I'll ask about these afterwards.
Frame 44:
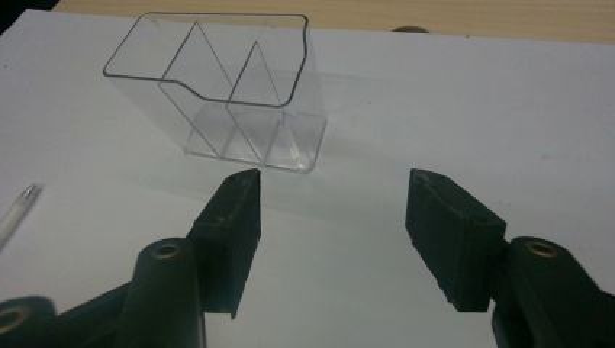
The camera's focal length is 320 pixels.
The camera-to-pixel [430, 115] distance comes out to 261 millimeters.
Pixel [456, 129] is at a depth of 250 millimeters.
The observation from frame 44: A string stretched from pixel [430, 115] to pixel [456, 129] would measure 24 millimeters.
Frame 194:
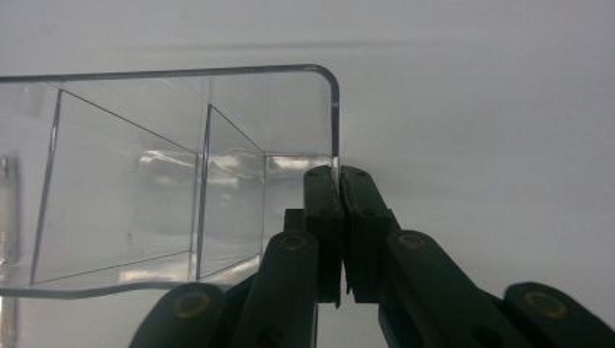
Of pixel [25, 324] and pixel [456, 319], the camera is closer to pixel [456, 319].
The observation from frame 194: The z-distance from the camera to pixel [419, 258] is 66 millimeters.
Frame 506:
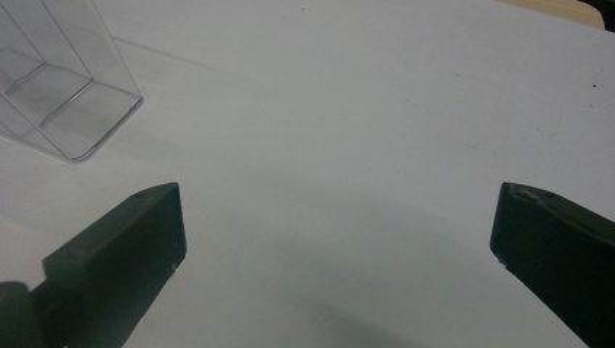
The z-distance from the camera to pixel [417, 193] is 175 millimeters.
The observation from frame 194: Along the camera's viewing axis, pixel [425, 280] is 59 millimeters out.
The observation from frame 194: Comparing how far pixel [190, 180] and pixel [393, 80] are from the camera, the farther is pixel [190, 180].
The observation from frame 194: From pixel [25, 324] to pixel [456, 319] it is 304 millimeters.
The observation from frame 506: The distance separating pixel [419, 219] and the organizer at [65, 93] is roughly 238 millimeters.
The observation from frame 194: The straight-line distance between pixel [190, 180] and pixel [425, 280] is 173 millimeters.
